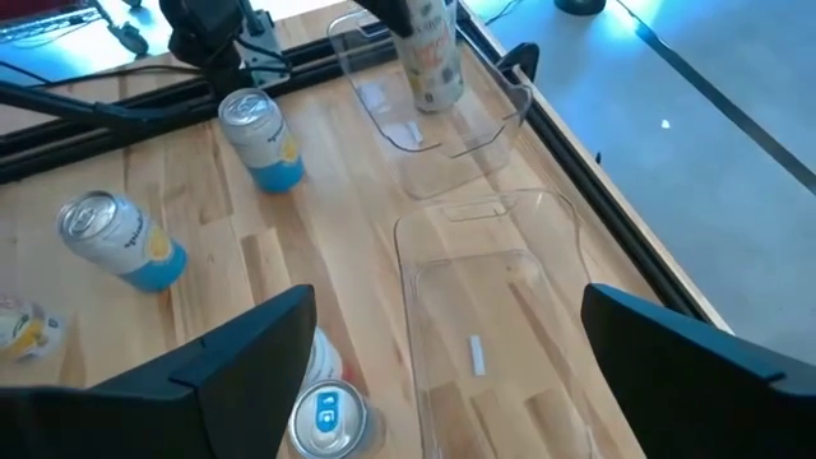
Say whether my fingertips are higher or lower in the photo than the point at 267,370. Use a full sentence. The fingertips are higher in the photo.
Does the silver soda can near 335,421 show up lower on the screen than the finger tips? Yes.
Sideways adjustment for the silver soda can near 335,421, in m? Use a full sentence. Taken left-right from the claw, the silver soda can near 335,421 is located 0.065 metres to the left.
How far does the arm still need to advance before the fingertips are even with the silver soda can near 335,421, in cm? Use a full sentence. Depth-wise, along the approach, the silver soda can near 335,421 lies in front of the fingers by 11.7 centimetres.
